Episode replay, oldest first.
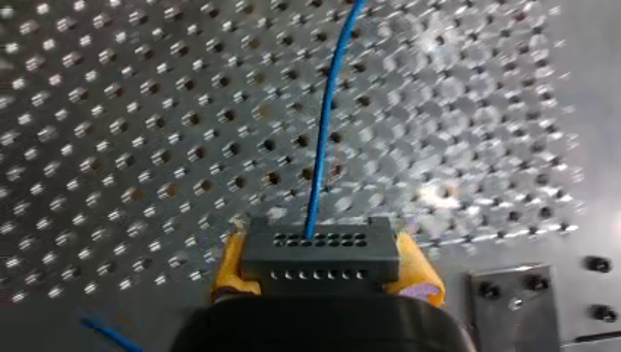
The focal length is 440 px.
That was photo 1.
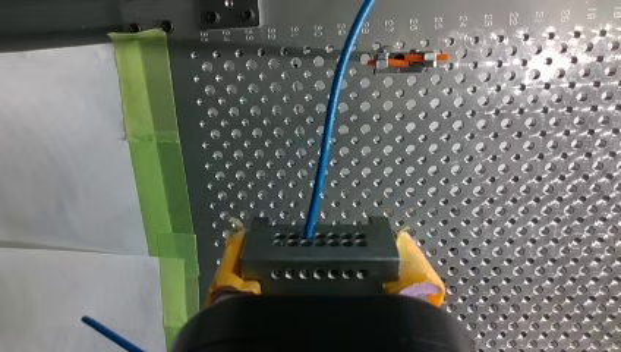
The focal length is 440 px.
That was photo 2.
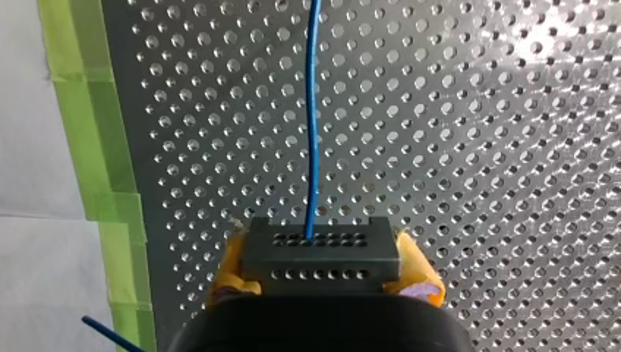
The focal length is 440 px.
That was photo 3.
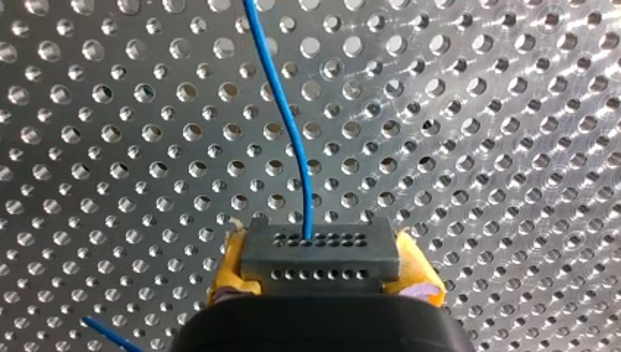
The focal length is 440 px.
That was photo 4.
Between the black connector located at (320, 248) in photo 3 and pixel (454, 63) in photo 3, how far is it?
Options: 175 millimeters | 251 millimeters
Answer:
251 millimeters
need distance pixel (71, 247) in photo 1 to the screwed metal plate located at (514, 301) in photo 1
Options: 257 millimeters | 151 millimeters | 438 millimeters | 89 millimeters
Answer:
257 millimeters
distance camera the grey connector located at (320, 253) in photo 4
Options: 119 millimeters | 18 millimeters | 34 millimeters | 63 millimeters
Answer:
119 millimeters
